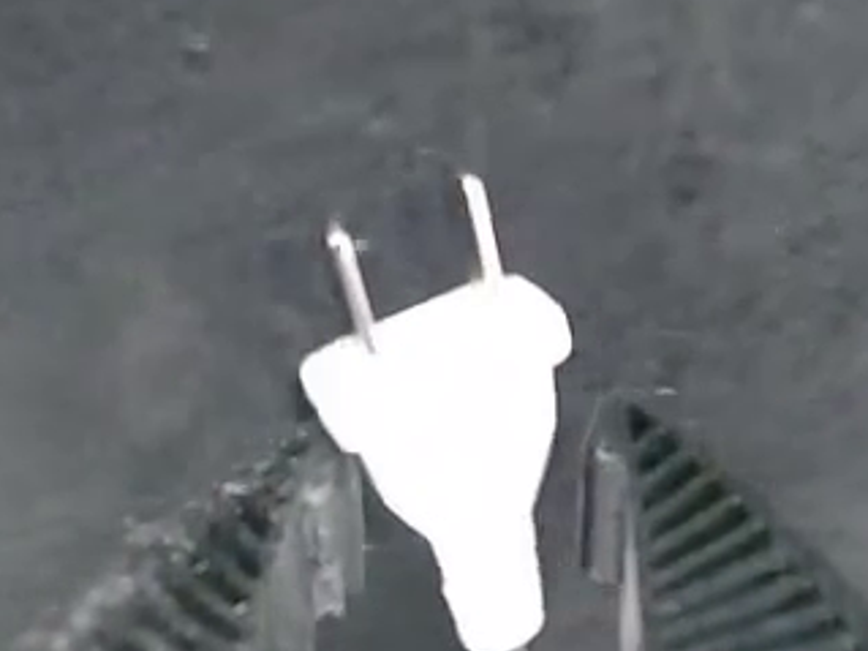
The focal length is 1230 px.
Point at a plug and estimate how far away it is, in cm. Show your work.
Position in the image: (436, 393)
Endpoints: (367, 474), (570, 346)
Span in pixels = sqrt((570 - 367)^2 + (474 - 346)^2) = 240 px
True span ≈ 2.3 cm
Distance from the camera = focal length * true span / span in pixels = 1230 * 2.3 / 240 = 11.8 cm
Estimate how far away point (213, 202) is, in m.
0.11
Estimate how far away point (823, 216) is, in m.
0.13
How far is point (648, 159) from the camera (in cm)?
11.9
